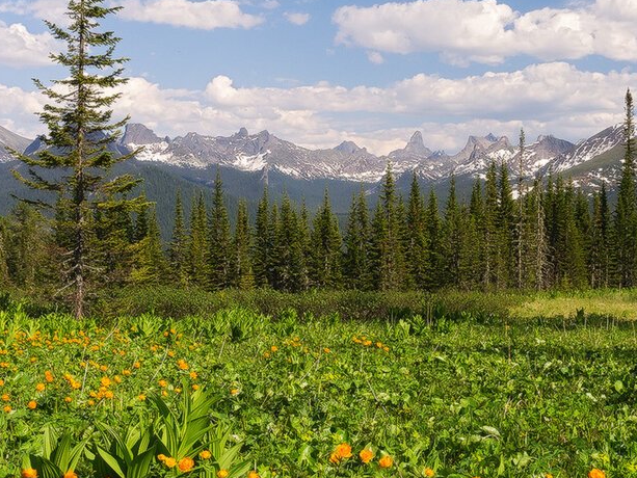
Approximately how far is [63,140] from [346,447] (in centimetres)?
2132

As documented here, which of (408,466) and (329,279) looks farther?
(329,279)

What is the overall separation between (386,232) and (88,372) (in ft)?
218

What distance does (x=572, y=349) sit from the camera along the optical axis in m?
9.51

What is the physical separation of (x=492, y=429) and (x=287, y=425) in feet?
5.82

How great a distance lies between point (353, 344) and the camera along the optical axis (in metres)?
10.3

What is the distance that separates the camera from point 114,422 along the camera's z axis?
16.9ft

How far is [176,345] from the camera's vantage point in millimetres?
10370

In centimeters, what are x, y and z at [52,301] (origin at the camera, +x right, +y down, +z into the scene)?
(-949, 237, 2460)

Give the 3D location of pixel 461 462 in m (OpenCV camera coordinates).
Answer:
(0.99, 1.54, 4.15)

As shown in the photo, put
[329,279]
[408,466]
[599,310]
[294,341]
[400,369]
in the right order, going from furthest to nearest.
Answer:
1. [329,279]
2. [599,310]
3. [294,341]
4. [400,369]
5. [408,466]

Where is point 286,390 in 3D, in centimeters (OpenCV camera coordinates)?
(-30, 156, 649)

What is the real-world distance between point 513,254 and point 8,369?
224 ft

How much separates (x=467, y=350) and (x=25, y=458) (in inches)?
266

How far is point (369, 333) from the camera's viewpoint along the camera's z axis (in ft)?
39.2

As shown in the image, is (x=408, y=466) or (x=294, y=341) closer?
(x=408, y=466)

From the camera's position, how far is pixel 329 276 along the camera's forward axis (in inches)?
3148

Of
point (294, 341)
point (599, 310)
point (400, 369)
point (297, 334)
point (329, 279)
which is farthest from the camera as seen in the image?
point (329, 279)

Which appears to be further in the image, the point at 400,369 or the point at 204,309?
the point at 204,309

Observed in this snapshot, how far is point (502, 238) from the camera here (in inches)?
2900

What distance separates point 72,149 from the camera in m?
22.9

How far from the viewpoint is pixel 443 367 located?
8.18 metres

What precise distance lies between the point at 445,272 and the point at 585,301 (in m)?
47.8
